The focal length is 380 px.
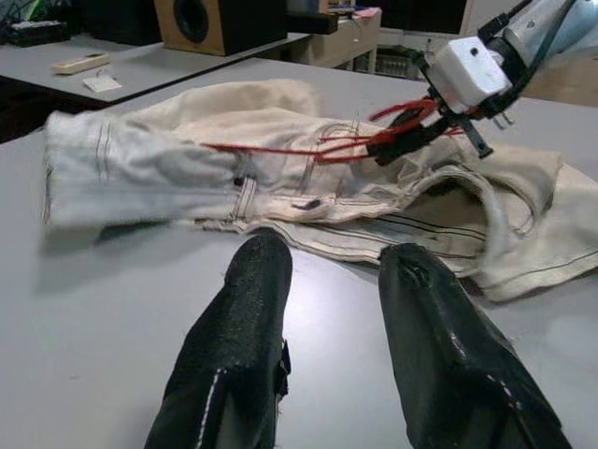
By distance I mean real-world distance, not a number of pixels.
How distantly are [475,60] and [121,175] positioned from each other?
0.306 m

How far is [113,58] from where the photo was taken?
0.939m

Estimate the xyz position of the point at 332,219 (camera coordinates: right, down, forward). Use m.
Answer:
(0.027, -0.007, 0.357)

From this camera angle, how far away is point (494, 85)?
273mm

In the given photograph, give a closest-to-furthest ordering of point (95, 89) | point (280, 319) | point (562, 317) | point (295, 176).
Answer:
point (280, 319) < point (562, 317) < point (295, 176) < point (95, 89)

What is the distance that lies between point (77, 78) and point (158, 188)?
643mm

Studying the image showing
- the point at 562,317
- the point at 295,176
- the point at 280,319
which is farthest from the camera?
the point at 295,176

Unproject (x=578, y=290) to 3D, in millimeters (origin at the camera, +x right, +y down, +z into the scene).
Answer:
(218, 50, 300)

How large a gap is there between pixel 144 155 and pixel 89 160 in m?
0.046

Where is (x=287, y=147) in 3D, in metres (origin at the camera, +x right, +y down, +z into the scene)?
(-0.017, -0.086, 0.408)

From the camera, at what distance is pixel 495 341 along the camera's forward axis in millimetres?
63

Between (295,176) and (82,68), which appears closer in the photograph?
(295,176)

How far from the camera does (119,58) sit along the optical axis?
3.077 ft

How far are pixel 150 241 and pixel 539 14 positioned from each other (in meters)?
0.380

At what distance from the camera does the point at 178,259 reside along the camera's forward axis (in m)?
0.337

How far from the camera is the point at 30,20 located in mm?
1156

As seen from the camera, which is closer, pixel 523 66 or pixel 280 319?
pixel 280 319

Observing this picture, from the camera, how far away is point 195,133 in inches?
17.88

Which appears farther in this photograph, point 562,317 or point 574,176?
point 574,176

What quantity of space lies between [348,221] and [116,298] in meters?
0.211

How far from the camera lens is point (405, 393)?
78 mm

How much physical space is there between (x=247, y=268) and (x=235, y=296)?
0.41 inches

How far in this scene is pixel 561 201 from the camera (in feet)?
1.236
